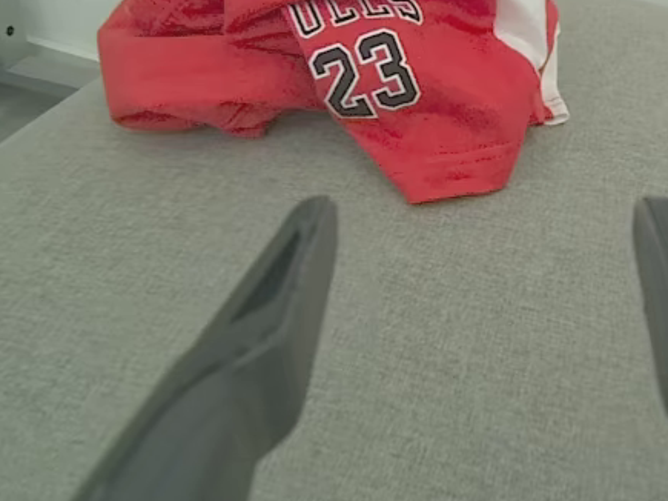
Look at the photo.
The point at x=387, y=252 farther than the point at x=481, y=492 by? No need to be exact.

Approximately 54 mm.

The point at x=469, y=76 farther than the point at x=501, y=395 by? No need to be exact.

Approximately 41 mm.

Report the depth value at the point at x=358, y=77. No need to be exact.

269 mm.

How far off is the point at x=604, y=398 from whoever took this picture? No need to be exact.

The point at x=604, y=398 sits about 225 mm away.

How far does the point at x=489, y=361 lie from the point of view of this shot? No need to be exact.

I'd say 237 mm.

